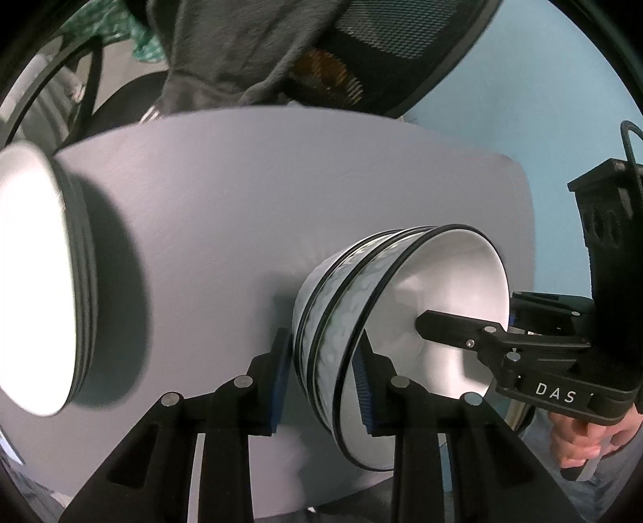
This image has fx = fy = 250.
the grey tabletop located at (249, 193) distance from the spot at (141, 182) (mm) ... 73
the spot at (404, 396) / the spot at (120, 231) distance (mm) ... 171
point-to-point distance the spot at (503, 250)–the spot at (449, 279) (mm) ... 201
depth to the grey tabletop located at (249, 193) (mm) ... 144
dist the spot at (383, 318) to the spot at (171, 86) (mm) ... 418
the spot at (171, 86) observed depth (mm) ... 243
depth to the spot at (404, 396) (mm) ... 63
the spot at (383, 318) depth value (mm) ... 144
